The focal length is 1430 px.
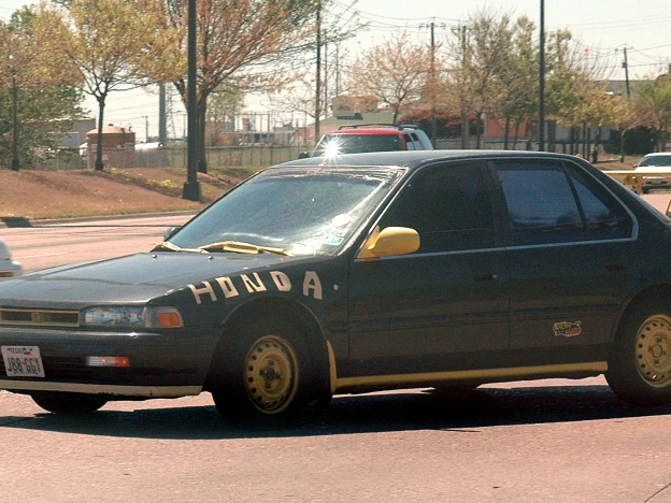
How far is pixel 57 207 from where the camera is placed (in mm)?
39350

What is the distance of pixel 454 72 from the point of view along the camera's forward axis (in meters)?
76.9

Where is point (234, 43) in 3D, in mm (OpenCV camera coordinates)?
(-3784, -7833, 53963)

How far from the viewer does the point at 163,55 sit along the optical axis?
5154 centimetres

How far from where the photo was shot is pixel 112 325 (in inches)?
275

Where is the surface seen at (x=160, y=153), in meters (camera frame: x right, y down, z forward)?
(-8.50, -4.79, 69.81)

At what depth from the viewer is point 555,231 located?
27.0ft

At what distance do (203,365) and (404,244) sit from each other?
1243mm

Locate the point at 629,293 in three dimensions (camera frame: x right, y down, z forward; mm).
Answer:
(1711, 247, 8295)

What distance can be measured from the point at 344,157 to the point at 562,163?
1.29 meters

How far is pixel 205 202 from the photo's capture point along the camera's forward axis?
45186mm

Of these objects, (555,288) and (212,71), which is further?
(212,71)

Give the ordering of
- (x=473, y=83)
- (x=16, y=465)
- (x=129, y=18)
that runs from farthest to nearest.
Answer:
(x=473, y=83), (x=129, y=18), (x=16, y=465)

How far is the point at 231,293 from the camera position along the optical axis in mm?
7074

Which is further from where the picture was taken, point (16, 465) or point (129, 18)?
point (129, 18)

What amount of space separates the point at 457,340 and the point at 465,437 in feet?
2.37

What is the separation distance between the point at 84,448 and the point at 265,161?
2633 inches

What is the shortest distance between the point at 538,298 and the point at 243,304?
1.85 meters

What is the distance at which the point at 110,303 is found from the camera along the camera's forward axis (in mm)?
7008

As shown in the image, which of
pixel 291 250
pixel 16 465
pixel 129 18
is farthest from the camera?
pixel 129 18

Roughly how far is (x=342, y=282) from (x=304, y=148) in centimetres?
6945

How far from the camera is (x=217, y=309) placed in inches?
277

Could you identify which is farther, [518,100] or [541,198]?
[518,100]
